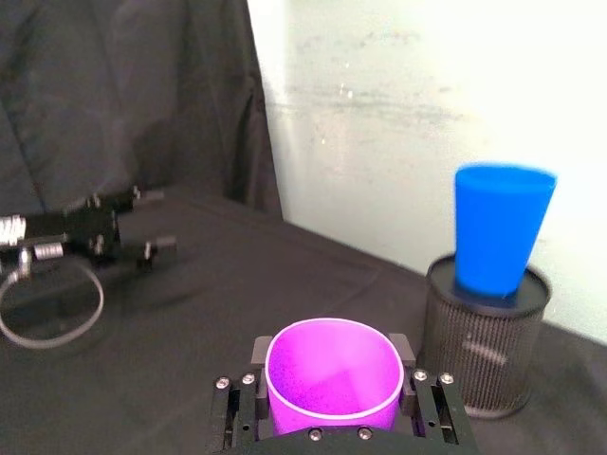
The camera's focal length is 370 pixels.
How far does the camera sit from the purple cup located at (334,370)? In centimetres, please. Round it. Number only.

17

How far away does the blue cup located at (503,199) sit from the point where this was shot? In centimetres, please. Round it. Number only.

23

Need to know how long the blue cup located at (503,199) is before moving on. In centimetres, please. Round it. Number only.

10

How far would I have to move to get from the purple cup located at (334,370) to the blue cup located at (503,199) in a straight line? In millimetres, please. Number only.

149

